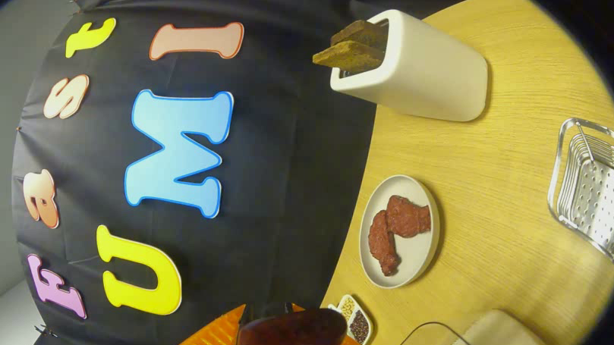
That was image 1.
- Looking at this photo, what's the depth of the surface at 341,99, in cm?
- 65.6 cm
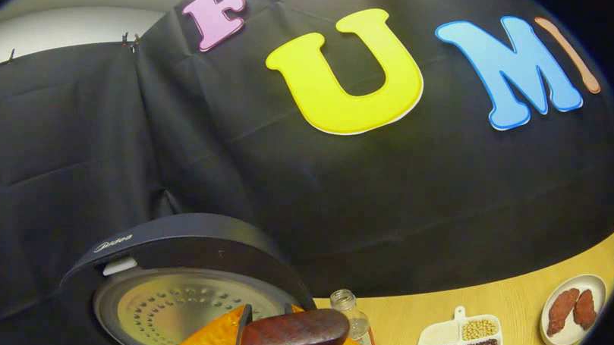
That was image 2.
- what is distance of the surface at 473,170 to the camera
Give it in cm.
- 43.1 cm
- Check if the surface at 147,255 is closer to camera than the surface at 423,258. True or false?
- true
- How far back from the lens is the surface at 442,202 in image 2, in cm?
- 46.4 cm
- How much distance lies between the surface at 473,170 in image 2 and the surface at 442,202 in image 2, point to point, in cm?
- 10.5 cm
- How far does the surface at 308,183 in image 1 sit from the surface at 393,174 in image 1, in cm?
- 23.0 cm
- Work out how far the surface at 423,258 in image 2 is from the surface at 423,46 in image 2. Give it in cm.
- 54.0 cm
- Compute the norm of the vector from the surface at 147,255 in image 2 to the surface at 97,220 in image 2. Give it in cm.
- 77.0 cm
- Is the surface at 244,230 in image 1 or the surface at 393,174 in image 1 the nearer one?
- the surface at 393,174 in image 1
